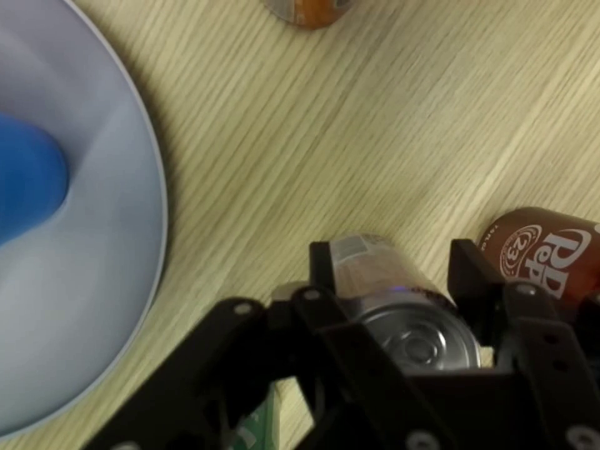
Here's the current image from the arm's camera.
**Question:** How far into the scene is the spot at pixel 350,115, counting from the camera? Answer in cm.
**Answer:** 24.2

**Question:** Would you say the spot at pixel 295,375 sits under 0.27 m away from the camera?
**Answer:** Yes.

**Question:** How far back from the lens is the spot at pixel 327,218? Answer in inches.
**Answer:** 9.9

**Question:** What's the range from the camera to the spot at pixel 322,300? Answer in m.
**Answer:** 0.123

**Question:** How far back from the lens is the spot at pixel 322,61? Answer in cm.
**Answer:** 23.7

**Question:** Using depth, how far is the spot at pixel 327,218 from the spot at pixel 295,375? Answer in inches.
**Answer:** 5.3

